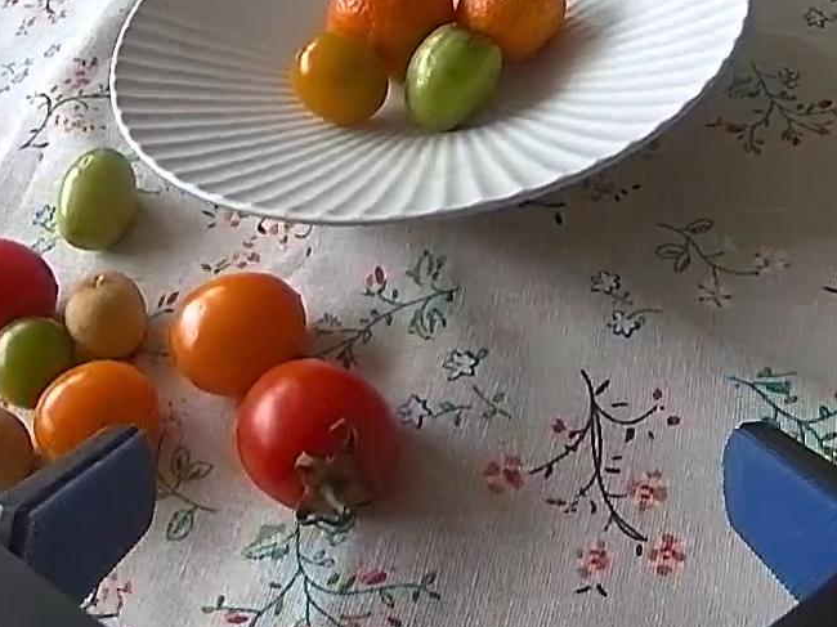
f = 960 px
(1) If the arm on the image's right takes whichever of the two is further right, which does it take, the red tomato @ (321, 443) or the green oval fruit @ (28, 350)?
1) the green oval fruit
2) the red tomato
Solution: 2)
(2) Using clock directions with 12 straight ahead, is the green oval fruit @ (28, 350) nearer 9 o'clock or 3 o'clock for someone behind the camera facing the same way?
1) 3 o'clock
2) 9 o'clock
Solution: 2)
